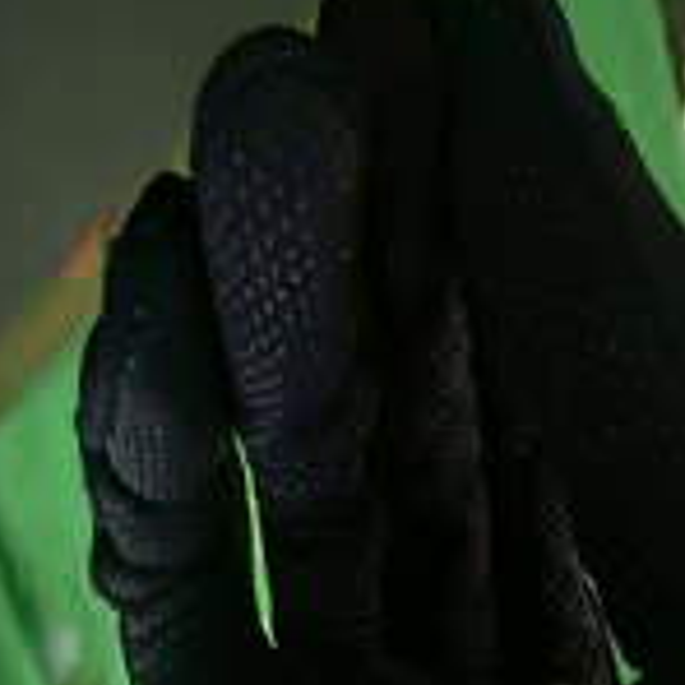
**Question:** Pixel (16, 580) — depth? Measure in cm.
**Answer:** 129.0 centimetres

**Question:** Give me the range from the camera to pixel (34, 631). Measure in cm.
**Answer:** 129.2 centimetres

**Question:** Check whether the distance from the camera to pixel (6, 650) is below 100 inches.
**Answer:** yes

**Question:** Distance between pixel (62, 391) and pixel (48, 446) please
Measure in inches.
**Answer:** 3.2 inches

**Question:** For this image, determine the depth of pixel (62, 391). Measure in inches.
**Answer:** 51.0 inches

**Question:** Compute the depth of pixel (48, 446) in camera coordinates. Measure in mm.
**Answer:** 1297 millimetres

